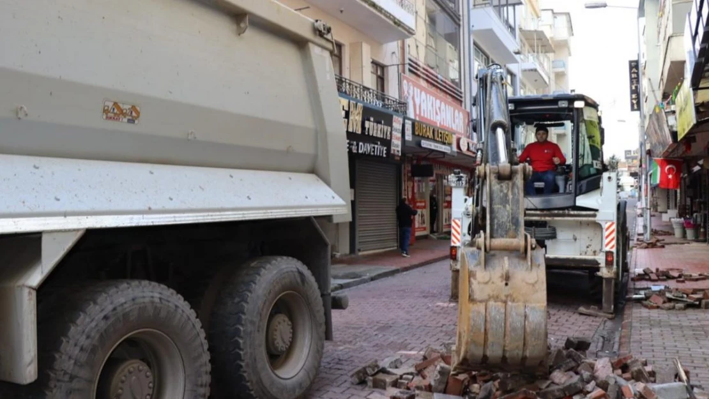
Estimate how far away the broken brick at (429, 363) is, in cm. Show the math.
Edges: (415, 370), (439, 355)
Actual span ~ 23.3 cm
Apparent span = sqrt((439 - 415)**2 + (370 - 355)**2) = 28 px
Focal length ~ 610 px
Distance from the camera = focal length * actual span / apparent span = 610 * 23.3 / 28 = 507.6 cm
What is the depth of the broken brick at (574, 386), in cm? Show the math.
Edges: (564, 396), (587, 382)
Actual span ~ 18.5 cm
Apparent span = sqrt((587 - 564)**2 + (396 - 382)**2) = 27 px
Distance from the camera = focal length * actual span / apparent span = 610 * 18.5 / 27 = 418.0 cm
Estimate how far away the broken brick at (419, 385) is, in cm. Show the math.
Edges: (408, 384), (430, 386)
Actual span ~ 17.8 cm
Apparent span = sqrt((430 - 408)**2 + (386 - 384)**2) = 22 px
Distance from the camera = focal length * actual span / apparent span = 610 * 17.8 / 22 = 493.5 cm
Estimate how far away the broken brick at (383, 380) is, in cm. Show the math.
Edges: (371, 379), (395, 383)
Actual span ~ 19.7 cm
Apparent span = sqrt((395 - 371)**2 + (383 - 379)**2) = 24 px
Distance from the camera = focal length * actual span / apparent span = 610 * 19.7 / 24 = 500.7 cm
